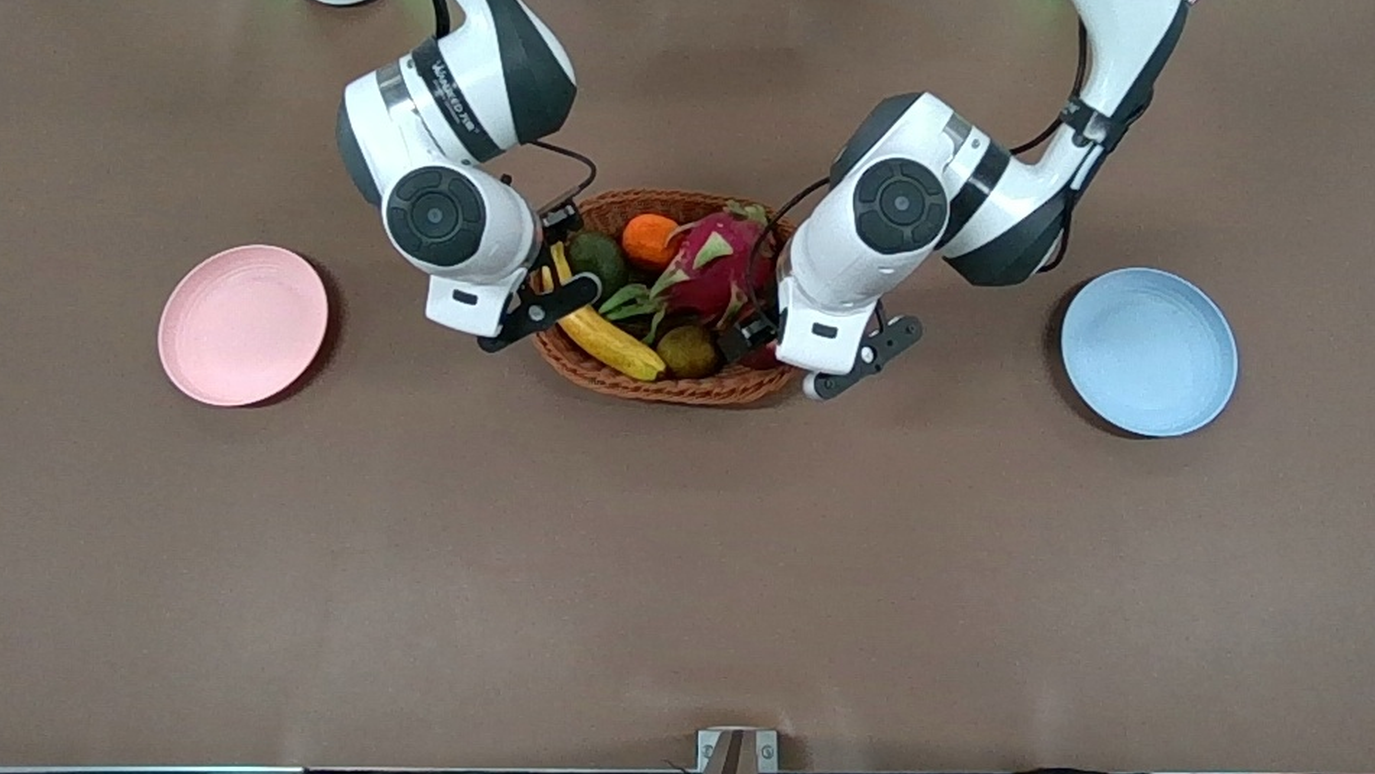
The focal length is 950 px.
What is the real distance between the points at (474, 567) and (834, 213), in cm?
60.8
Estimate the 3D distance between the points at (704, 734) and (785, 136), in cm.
69.7
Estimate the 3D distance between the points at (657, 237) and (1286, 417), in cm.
74.0
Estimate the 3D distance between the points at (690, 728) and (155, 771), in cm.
54.5
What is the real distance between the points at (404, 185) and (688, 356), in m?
0.468
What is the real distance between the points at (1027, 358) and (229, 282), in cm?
95.5
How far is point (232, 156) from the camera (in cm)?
122.0
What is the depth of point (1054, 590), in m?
1.012
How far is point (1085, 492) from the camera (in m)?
1.048
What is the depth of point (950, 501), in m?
1.051
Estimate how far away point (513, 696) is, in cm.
99.0
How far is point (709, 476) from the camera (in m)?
1.065
